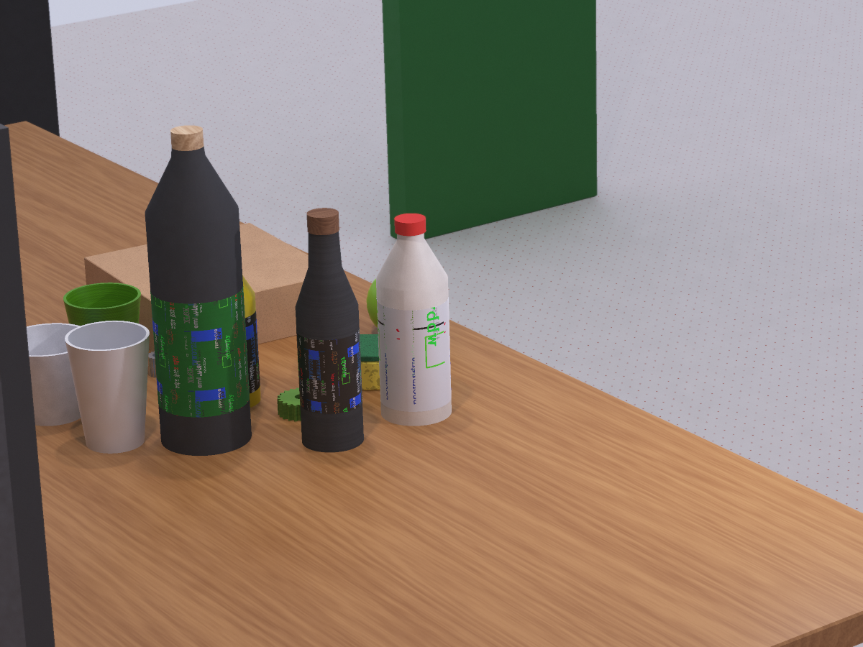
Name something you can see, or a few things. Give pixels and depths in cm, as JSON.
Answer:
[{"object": "cup", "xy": [111, 382], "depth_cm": 242.8}]

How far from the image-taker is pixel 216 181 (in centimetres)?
239.0

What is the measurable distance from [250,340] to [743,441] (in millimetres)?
2098

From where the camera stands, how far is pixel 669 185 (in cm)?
589.2

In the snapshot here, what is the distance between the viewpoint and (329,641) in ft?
6.851

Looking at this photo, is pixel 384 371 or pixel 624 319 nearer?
pixel 384 371

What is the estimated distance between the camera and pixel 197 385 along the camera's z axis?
2.425 metres

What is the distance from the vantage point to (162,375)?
244.1 centimetres

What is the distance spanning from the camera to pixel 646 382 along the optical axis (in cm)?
477.0

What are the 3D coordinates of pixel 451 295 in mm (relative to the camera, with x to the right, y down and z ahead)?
(42, -57, 5238)

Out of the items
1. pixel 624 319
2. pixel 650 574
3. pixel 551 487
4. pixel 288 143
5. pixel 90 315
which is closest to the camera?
pixel 650 574

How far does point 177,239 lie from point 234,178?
3.675 m

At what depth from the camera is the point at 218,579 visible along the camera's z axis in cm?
220.1

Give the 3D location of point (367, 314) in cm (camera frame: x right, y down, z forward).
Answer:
(-7.0, -1.0, 280.1)

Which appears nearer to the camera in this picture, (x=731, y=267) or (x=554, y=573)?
(x=554, y=573)

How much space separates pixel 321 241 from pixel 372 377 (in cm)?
23.9

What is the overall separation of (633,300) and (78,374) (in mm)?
2845

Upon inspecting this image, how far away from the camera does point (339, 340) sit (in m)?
2.412
